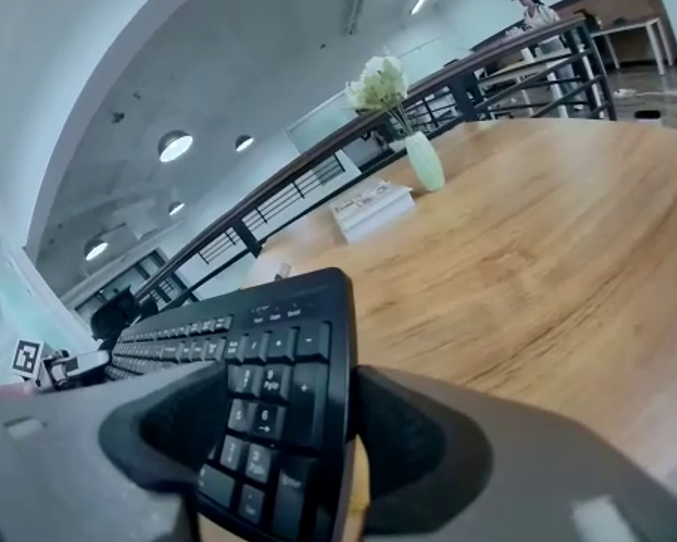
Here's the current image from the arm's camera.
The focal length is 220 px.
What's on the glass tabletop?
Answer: The tabletop looks like wood, not glass; a vase of flowers and a white box- or book-like object are on it.
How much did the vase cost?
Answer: Can't tell from the photo.
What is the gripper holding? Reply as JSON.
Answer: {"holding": "black keyboard"}
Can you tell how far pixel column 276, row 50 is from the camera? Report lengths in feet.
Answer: Looking through the camera, pixel column 276, row 50 is about 10.8 ft away.
